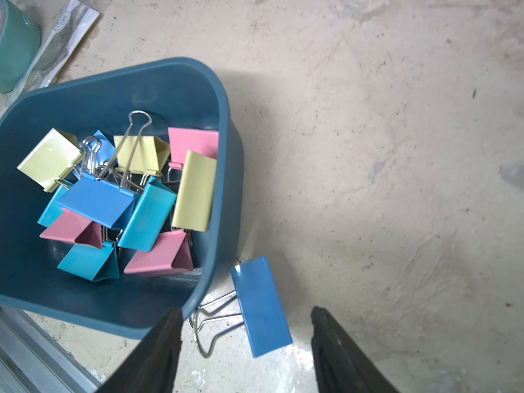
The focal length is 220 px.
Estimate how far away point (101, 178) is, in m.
0.203
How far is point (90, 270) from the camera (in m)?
0.189
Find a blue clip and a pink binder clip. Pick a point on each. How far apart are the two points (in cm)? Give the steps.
Blue clip: pixel (156, 201), depth ≈ 17.1 cm
Pink binder clip: pixel (167, 260), depth ≈ 16.5 cm
Offset across the image ≈ 4.2 cm
Depth offset = 17.1 - 16.5 = 0.6 cm
Straight-line distance = sqrt(offset across the image^2 + depth offset^2) = sqrt(4.2^2 + 0.6^2) = 4.2 cm
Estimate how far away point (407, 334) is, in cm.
13.5
